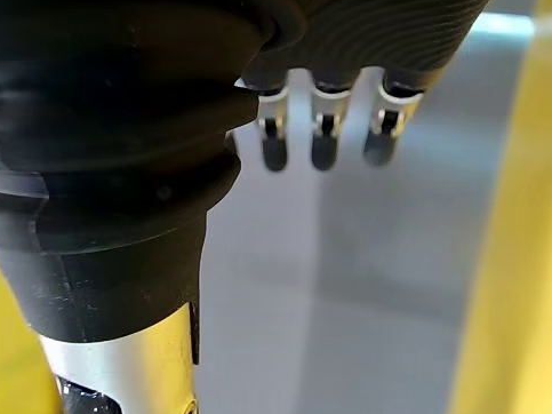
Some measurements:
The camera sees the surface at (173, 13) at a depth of 0.05 metres.
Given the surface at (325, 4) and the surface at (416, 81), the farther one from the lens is the surface at (416, 81).
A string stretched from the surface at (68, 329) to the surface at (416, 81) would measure 0.11 metres.
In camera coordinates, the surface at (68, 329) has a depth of 0.07 metres.
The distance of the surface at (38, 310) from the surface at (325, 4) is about 0.08 metres.
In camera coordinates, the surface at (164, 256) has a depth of 0.07 metres.
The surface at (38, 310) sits 0.06 metres from the camera.
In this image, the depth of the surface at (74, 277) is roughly 0.06 metres.
